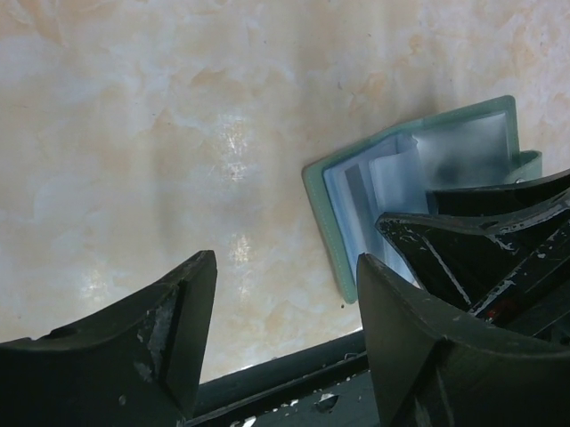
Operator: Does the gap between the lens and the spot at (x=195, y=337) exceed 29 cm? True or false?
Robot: False.
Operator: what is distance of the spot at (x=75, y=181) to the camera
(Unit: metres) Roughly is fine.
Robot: Around 0.18 m.
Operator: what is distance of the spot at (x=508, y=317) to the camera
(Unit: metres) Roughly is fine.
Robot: Around 0.19 m.
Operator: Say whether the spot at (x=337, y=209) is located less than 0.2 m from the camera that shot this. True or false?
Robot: False.
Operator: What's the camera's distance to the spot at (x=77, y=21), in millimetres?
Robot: Around 171 mm.
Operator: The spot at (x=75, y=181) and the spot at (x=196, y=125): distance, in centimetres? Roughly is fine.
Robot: Around 7 cm.
